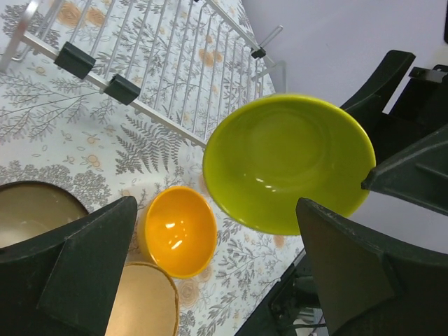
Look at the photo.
Looking at the image, is the yellow-orange bowl near (176, 231) situated on the gripper's left or right?
Left.

How far is the beige bowl near (145, 311) displaced sideways from the gripper fingers?
Left 8.1 cm.

Say whether the arm needs to shift left or right to align with the dish rack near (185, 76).
Left.

Is the yellow-orange bowl near (176, 231) still farther away than 4 cm along the line the tool tip is pointing?
Yes.

How far away along the pointing direction is the dish rack from the gripper fingertips?
Roughly 36.6 cm.

